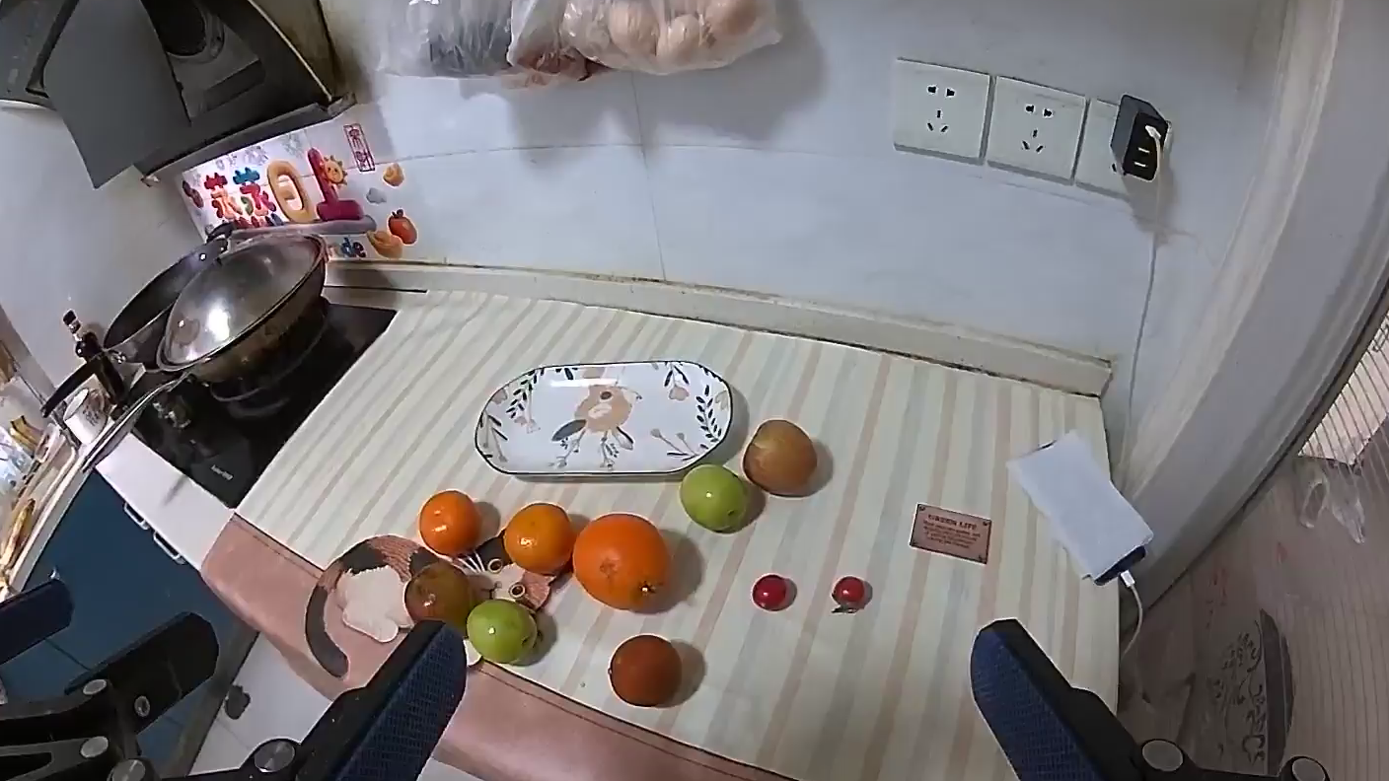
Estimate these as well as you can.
If a spotlight sweeping sideways lit the green fruit @ (713, 494) first and then the small brown card @ (955, 534), which way was it moving, left or right? Right
Which would more easily pass through a narrow gap, the green fruit @ (713, 494) or the fruit plate @ (571, 418)? The green fruit
If the green fruit @ (713, 494) rested centered on top of the fruit plate @ (571, 418), would it hide the fruit plate @ (571, 418) from a camera looking straight down? No
Would moving the gripper leftward in the image take it from the small brown card @ (955, 534) toward the green fruit @ (713, 494)? Yes
